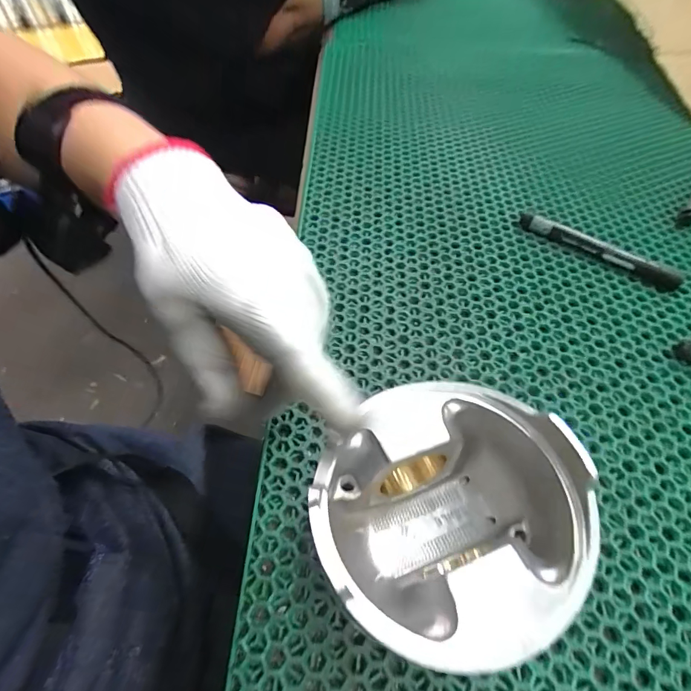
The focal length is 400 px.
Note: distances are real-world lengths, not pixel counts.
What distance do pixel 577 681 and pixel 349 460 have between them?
164 mm

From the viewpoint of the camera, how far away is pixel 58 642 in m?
0.24

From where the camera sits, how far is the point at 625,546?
232 millimetres

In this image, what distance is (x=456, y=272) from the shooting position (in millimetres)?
356

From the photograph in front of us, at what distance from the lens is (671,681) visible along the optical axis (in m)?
0.20

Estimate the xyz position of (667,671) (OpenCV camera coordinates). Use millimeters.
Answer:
(164, 167, 198)

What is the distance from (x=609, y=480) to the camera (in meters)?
0.26

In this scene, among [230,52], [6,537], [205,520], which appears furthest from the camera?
[230,52]

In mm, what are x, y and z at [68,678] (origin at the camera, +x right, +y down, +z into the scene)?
(-170, 204, 233)

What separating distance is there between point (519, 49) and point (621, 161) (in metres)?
0.28

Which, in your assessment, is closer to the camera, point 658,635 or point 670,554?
point 658,635

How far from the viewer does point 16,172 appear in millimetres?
258

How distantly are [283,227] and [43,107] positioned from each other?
0.15m

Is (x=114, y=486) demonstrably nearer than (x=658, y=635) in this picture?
No

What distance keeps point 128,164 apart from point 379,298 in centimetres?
20.0

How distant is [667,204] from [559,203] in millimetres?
106

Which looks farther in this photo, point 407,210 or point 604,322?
point 407,210

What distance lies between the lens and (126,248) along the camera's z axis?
98.1 cm

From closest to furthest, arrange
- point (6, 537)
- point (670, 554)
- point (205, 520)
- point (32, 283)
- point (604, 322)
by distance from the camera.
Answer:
1. point (6, 537)
2. point (670, 554)
3. point (604, 322)
4. point (205, 520)
5. point (32, 283)

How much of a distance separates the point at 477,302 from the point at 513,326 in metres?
0.04

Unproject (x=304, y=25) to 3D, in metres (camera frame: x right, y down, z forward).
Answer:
(-0.062, -0.482, 0.630)

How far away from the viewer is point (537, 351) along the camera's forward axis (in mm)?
310

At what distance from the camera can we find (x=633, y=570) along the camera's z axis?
225mm
